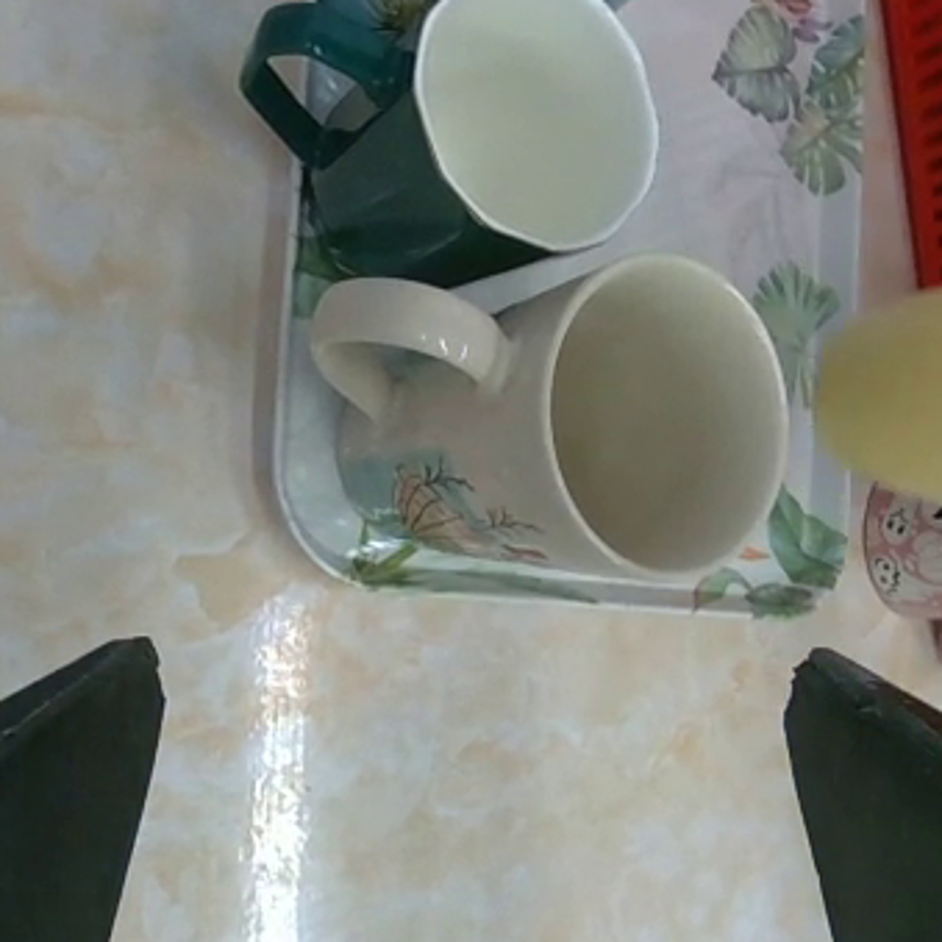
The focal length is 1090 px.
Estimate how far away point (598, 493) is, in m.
0.377
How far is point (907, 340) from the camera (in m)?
0.357
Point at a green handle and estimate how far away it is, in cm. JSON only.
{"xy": [293, 29], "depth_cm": 29.2}
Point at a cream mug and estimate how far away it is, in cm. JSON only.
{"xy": [601, 432], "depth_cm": 38.0}
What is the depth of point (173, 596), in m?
0.368
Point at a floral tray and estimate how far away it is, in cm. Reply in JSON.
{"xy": [757, 56], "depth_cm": 52.9}
